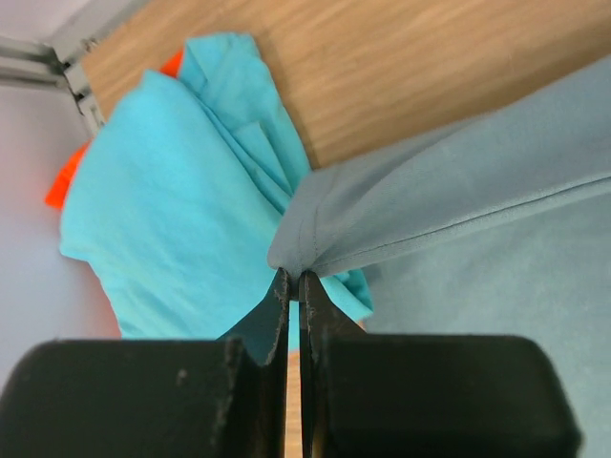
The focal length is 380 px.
Taking depth into account, what's the distance between pixel [488, 110] and the folded turquoise shirt located at [171, 201]?
about 19.8 cm

Depth estimate for pixel [247, 32], please.
about 24.5 cm

What's the distance to the folded turquoise shirt located at [171, 201] from the camera position?
about 24.5 cm

